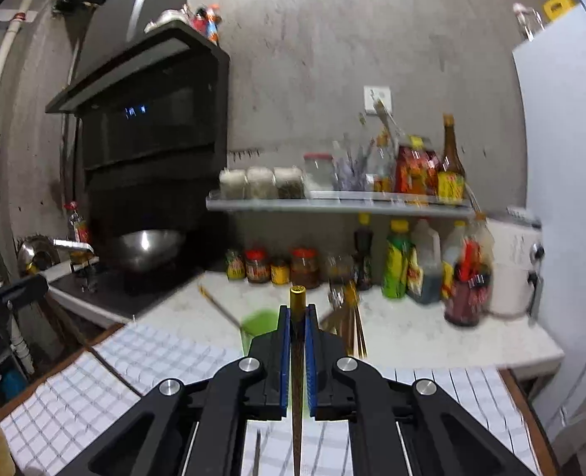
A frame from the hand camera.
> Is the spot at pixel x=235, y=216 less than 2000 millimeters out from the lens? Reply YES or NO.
YES
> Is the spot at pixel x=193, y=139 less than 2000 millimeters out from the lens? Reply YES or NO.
YES
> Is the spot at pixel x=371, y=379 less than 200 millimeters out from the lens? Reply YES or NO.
YES
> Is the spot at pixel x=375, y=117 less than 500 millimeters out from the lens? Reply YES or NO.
NO
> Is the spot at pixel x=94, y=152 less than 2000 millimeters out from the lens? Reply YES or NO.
YES
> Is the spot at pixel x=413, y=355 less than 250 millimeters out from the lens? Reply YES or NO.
NO
